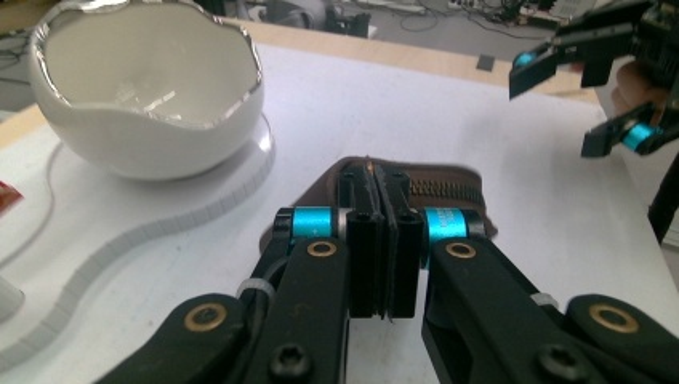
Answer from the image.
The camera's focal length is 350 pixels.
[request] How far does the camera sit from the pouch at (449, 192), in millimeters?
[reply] 165 millimeters.
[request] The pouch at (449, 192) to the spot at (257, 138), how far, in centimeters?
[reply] Approximately 17.5 centimeters.
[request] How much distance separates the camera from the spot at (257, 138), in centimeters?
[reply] About 28.5 centimeters from the camera.
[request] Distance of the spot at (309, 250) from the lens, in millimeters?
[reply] About 70 millimeters from the camera.
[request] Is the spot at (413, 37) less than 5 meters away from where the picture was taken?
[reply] yes
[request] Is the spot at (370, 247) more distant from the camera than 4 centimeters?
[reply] yes
